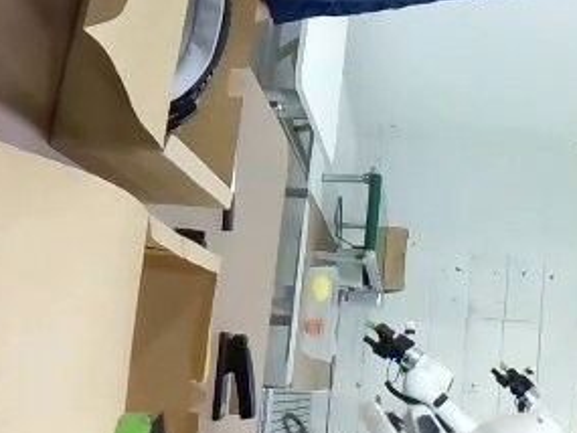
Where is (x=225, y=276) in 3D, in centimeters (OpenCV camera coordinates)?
(-8.3, 7.8, 96.2)

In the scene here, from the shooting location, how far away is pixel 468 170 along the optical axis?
3936 millimetres

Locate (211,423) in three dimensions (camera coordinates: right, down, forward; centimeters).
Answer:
(-10.2, 26.8, 92.5)

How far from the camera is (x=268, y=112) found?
1.13 meters

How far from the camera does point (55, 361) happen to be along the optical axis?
1.159ft

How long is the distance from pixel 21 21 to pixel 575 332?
3717 mm

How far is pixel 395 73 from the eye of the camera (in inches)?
140.48

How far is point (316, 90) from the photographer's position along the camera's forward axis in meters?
1.75

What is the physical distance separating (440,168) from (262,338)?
9.593ft

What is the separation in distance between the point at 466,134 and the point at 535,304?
3.322 ft

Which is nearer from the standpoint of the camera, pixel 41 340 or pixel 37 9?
pixel 41 340

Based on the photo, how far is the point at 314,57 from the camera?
1.70 metres

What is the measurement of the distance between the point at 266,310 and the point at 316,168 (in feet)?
3.95

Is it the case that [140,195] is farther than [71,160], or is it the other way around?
[140,195]

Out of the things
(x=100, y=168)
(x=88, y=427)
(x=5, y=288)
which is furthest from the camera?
(x=100, y=168)

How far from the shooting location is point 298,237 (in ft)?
7.72

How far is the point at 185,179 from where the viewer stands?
0.56 metres

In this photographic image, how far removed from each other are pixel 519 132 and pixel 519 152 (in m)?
0.11

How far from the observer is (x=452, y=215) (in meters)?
3.90

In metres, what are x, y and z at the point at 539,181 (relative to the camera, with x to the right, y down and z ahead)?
(1.376, -0.199, 3.873)

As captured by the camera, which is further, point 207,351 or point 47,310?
point 207,351

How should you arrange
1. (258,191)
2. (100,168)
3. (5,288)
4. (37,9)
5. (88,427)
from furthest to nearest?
(258,191), (100,168), (37,9), (88,427), (5,288)

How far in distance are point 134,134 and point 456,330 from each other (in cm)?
347.9
